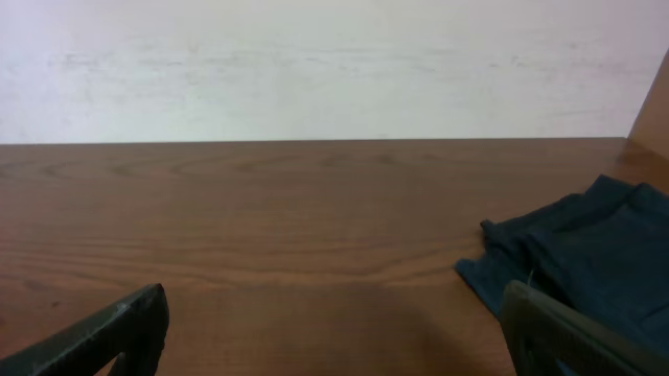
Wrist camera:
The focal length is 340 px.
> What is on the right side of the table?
a dark blue cloth
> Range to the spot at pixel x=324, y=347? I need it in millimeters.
268
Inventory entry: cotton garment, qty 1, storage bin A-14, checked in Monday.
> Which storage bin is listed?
A-14
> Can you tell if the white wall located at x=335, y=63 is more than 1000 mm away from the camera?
no
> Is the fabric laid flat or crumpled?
crumpled
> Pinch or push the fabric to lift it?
pinch
